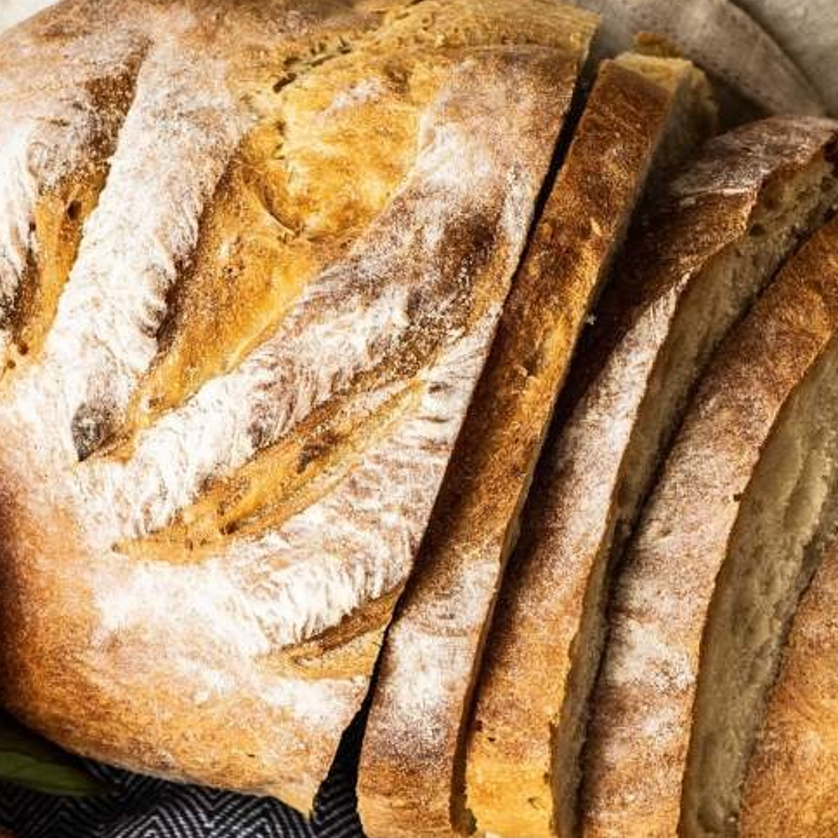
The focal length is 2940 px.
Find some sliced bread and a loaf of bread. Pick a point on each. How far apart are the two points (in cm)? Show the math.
Sliced bread: pixel (510, 446), depth ≈ 54.0 cm
Loaf of bread: pixel (528, 453), depth ≈ 53.9 cm
Difference across the image ≈ 0.3 cm
Depth difference = 54.0 − 53.9 = 0.1 cm
Total distance = √(difference across the image² + depth difference²) = √(0.3² + 0.1²) = 0.3 cm
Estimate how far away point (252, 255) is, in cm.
54.5
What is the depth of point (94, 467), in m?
0.549
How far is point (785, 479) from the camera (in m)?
0.561
